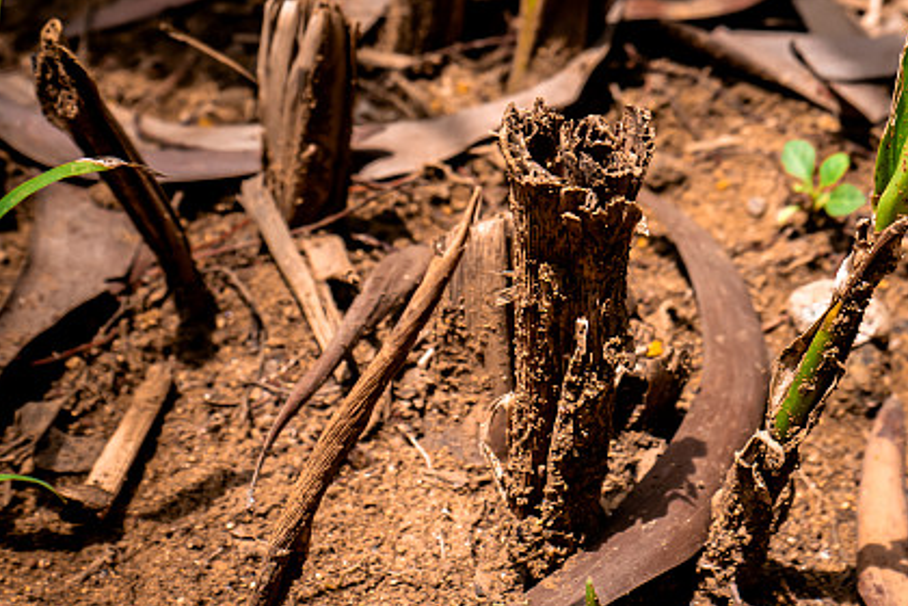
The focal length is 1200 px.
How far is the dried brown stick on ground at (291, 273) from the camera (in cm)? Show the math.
Opposite edges: (245, 179), (332, 339)
True size ≈ 6.8 cm
Size in the image = √((332 − 245)² + (339 − 179)²) = 182 px
Distance = focal length × true size ÷ size in the image = 1200 × 6.8 ÷ 182 = 44.8 cm
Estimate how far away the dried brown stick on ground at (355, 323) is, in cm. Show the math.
Opposite edges: (430, 247), (249, 487)
True size ≈ 10.6 cm
Size in the image = √((430 − 249)² + (487 − 247)²) = 301 px
Distance = focal length × true size ÷ size in the image = 1200 × 10.6 ÷ 301 = 42.3 cm
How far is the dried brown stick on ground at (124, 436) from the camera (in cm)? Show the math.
Opposite edges: (172, 362), (68, 498)
True size ≈ 5.8 cm
Size in the image = √((172 − 68)² + (498 − 362)²) = 171 px
Distance = focal length × true size ÷ size in the image = 1200 × 5.8 ÷ 171 = 40.7 cm
